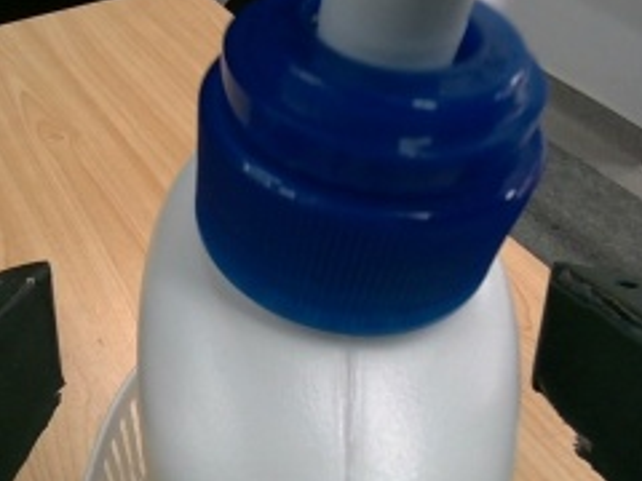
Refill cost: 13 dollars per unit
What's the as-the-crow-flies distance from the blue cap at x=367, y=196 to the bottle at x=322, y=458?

As the crow flies, the blue cap at x=367, y=196 to the bottle at x=322, y=458 is 24mm.

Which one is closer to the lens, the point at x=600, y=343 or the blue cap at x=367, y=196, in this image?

Checking the point at x=600, y=343 against the blue cap at x=367, y=196, the one with less depth is the blue cap at x=367, y=196.

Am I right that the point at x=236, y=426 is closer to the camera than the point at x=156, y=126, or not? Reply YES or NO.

YES

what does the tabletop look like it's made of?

It looks like light wood or a wood-effect laminate.

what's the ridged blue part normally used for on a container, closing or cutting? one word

Closing

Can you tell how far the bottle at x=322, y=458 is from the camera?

The bottle at x=322, y=458 has a depth from the camera of 52mm.

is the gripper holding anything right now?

The jaws are open on either side of a white bottle and don't appear to be gripping it.

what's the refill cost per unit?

13 dollars

